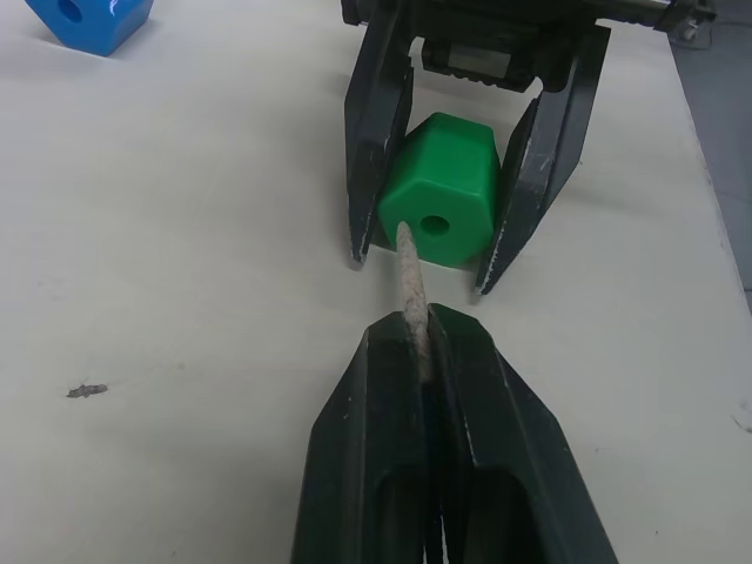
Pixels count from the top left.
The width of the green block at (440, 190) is 2.9 centimeters.
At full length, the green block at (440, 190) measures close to 4.1 centimeters.
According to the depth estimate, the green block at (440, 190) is 11.5 centimeters from the camera.
